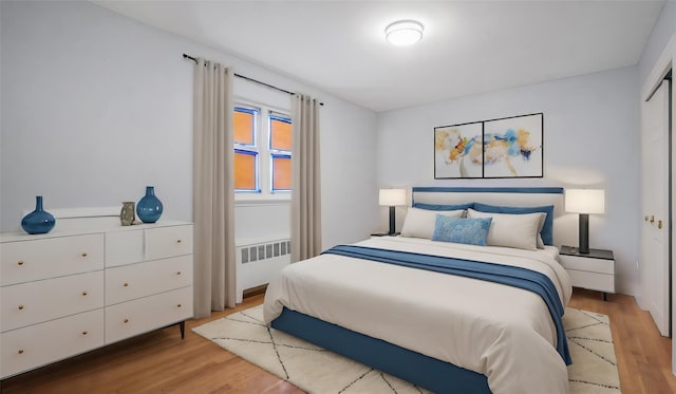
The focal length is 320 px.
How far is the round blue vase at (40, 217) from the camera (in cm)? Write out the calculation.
Endpoints: (38, 195), (38, 234)
Physical size ~ 23.2 cm
Size in pixels = 234 - 195 = 39 px
Depth = focal length * physical size / size in pixels = 320 * 23.2 / 39 = 190.4 cm
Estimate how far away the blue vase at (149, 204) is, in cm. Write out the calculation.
Endpoints: (149, 185), (149, 223)
Physical size ~ 28.7 cm
Size in pixels = 223 - 185 = 38 px
Depth = focal length * physical size / size in pixels = 320 * 28.7 / 38 = 241.7 cm
